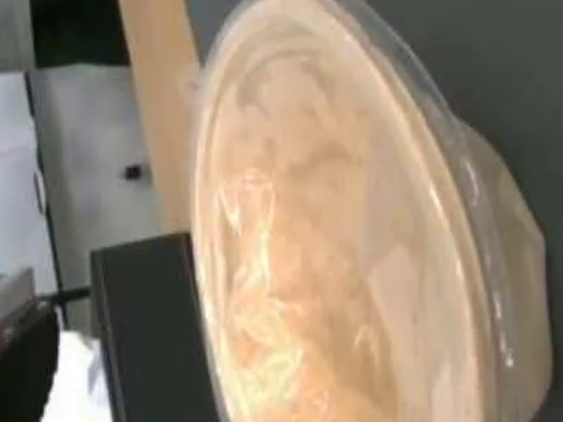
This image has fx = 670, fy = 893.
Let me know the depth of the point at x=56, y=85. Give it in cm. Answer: Maybe 344.8 cm.
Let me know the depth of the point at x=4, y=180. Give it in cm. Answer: Maybe 312.1 cm.
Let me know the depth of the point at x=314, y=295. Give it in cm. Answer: Maybe 25.8 cm.
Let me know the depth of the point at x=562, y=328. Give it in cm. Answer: Maybe 20.3 cm.
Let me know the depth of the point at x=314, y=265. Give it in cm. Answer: Maybe 25.7 cm.
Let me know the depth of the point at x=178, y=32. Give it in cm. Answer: Maybe 60.2 cm.
